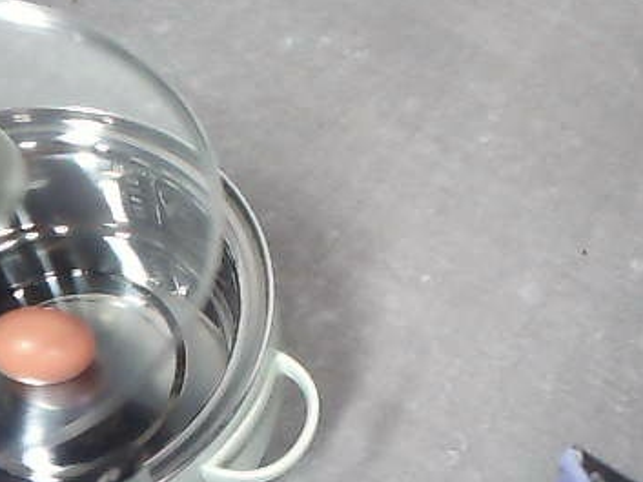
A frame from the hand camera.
Give me the range from the camera to the spot at pixel column 505, row 481. (Unit: inches) Just the number. -> 19.8
What's the depth of the spot at pixel column 104, row 244 in this frame? (Unit: inches) Just the number. -> 20.0
How much distance separates the camera from the spot at pixel column 407, row 62? (Unit: inches) Just the number. -> 26.9
Now determine: the spot at pixel column 436, row 466 or the spot at pixel column 574, row 73, which is farther from the camera? -> spot at pixel column 574, row 73
As seen in the photo, which lies farther from the camera: the spot at pixel column 241, row 110 or the spot at pixel column 110, row 159? -> spot at pixel column 241, row 110
